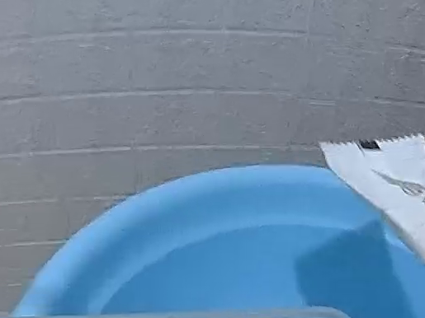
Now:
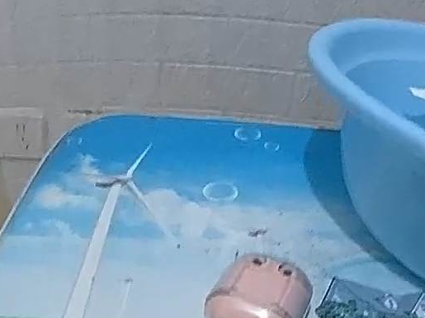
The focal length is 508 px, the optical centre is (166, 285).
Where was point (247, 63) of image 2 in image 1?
[78, 145]
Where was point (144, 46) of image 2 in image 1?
out of view
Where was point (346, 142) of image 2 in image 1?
out of view
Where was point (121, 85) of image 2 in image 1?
out of view
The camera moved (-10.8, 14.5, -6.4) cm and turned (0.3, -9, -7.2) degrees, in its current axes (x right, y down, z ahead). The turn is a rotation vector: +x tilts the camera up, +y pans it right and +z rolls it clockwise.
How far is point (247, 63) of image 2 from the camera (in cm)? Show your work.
Same point in image 1: (78, 145)
Lens distortion: too large to triangulate
Depth ≈ 68.1 cm
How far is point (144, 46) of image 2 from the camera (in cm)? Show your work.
Same point in image 1: out of view, so can't triangulate
Depth ≈ 68.3 cm
